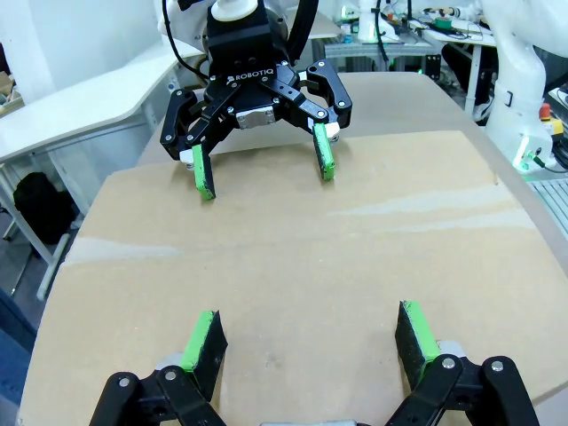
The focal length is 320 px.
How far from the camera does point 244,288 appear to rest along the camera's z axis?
0.556 feet

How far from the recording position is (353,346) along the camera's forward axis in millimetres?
140

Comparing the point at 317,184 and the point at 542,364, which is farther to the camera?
the point at 317,184

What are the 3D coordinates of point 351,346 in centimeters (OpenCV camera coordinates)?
(2.8, 5.4, 14.0)

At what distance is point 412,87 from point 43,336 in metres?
0.715

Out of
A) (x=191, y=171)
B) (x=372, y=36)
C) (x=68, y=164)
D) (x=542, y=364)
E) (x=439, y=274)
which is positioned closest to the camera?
(x=542, y=364)

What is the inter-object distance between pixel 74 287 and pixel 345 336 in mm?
173

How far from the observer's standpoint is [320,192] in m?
0.220

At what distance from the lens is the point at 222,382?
0.131 m

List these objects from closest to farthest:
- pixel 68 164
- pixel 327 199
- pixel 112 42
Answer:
pixel 327 199, pixel 68 164, pixel 112 42

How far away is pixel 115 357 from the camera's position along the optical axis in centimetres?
14.2

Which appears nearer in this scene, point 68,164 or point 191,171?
point 191,171

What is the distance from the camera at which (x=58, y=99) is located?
104.5 cm

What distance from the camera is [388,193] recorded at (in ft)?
0.693

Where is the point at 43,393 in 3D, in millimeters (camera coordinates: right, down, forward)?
(-137, 91, 123)

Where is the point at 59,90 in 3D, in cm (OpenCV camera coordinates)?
(-125.2, -75.6, 130.7)

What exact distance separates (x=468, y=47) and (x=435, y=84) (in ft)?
4.751

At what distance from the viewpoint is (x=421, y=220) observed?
19.1 centimetres

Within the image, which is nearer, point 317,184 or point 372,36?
point 317,184

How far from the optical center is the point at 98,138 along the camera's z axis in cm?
104.8

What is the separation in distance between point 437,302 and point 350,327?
0.048 m

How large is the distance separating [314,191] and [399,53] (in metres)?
1.504

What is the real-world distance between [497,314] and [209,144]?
0.758 feet
